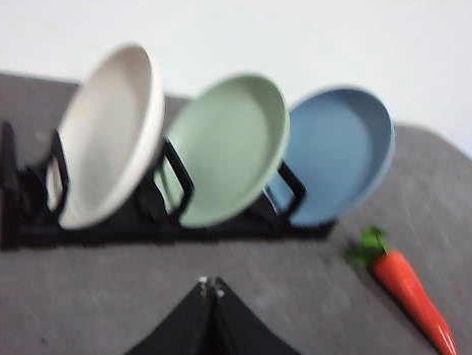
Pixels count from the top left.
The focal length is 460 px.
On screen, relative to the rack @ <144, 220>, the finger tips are lower.
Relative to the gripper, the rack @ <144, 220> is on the left.
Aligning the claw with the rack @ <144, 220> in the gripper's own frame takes 3.1 in to the left and 5.4 in down.
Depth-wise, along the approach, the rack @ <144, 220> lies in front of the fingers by 15.1 in.
